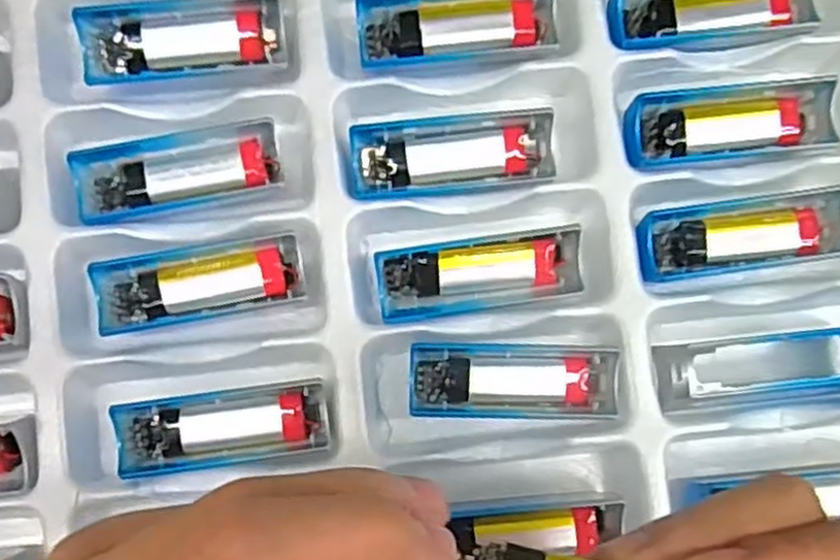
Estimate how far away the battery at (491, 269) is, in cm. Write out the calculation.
Endpoints: (377, 289), (579, 261)
True span ≈ 7.9 cm
Span in the image = √((579 − 377)² + (289 − 261)²) = 204 px
Focal length ≈ 770 px
Depth = focal length × true span / span in the image = 770 × 7.9 / 204 = 29.8 cm
